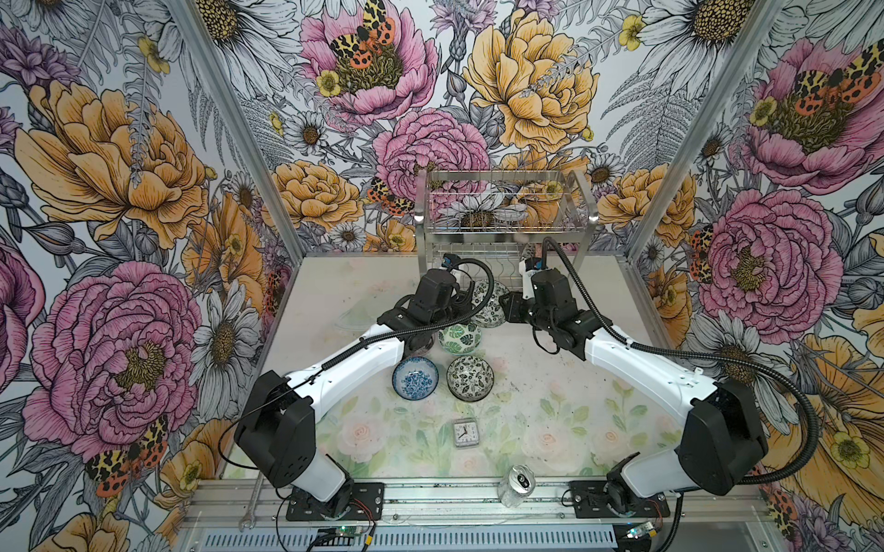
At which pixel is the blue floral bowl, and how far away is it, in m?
(413, 378), 0.923 m
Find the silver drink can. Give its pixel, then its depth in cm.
(521, 480), 65.7 cm
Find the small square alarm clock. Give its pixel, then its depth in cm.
(465, 430), 83.1 cm
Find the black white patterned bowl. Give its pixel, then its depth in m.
(469, 378), 0.904 m
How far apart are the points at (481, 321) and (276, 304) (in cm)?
68.7
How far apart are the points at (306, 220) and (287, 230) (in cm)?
7.0
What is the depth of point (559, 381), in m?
0.942
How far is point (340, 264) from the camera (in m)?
1.205
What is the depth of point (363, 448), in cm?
82.2
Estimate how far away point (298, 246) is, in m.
1.206
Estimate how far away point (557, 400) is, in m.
0.903
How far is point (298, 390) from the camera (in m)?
0.451
